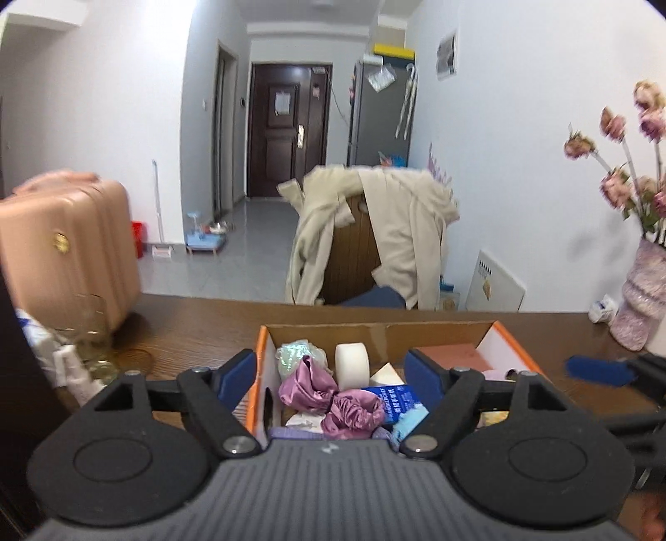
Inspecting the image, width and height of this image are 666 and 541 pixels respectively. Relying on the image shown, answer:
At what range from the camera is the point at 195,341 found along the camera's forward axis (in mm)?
428

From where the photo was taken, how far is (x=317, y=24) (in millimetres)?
3158

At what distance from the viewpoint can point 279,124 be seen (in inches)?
160.14

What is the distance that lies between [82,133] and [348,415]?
324.0 cm

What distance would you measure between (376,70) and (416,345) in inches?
108.71

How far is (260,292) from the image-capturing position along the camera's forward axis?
208.0 centimetres

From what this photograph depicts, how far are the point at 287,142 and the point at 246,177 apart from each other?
0.815m

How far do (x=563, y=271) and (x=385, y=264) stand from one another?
0.617 meters

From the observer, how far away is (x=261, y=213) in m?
3.810

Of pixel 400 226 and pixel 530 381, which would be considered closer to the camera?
pixel 530 381

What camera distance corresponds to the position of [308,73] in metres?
3.735

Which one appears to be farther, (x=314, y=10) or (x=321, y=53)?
(x=321, y=53)

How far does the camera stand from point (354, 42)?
3472 mm

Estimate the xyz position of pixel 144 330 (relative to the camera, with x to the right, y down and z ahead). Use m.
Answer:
(-0.305, 0.085, 0.436)

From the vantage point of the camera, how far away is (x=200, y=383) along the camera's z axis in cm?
8.8

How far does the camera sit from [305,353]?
33.7cm

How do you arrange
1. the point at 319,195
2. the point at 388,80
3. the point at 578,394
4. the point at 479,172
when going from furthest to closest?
the point at 388,80 → the point at 479,172 → the point at 319,195 → the point at 578,394

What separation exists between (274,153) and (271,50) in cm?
161.1

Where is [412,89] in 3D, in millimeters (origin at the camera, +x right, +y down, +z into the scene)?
(738, -1713, 2387)

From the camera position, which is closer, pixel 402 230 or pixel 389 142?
pixel 402 230

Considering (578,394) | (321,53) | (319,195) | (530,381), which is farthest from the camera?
(321,53)

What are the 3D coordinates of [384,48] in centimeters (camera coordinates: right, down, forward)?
(51.1, -220.3, 235.1)

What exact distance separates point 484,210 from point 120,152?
281.1 cm
